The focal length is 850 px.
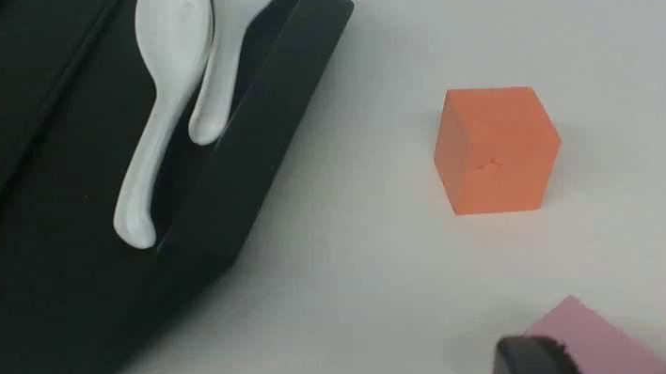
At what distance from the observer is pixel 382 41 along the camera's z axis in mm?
425

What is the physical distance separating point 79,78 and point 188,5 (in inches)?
2.41

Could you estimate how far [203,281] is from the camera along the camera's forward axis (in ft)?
0.875

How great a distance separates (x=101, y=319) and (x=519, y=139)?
16.1cm

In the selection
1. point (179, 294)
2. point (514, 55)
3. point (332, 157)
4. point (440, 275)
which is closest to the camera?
point (179, 294)

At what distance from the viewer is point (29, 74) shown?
39.0cm

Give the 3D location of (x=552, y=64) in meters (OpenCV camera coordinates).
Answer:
(0.102, -0.057, 0.408)

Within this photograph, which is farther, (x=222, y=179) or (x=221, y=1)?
(x=221, y=1)

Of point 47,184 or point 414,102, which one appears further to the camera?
point 414,102

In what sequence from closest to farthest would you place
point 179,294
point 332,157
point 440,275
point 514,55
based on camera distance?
point 179,294 → point 440,275 → point 332,157 → point 514,55

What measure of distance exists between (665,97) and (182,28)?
8.48 inches

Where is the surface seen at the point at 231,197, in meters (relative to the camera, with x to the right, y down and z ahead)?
(-0.035, 0.004, 0.290)

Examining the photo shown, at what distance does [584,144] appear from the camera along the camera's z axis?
363 mm

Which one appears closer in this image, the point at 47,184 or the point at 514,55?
the point at 47,184

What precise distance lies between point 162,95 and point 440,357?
16.1 centimetres

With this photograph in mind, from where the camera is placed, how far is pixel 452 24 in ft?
1.431

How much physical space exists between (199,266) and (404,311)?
0.074 metres

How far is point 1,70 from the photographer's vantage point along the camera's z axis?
15.43 inches

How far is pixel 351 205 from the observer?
336 mm

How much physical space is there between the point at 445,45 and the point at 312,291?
6.78 inches

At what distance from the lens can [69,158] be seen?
349 millimetres

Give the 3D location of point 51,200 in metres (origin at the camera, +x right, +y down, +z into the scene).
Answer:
(-0.110, 0.005, 0.329)

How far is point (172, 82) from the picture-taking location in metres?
0.362
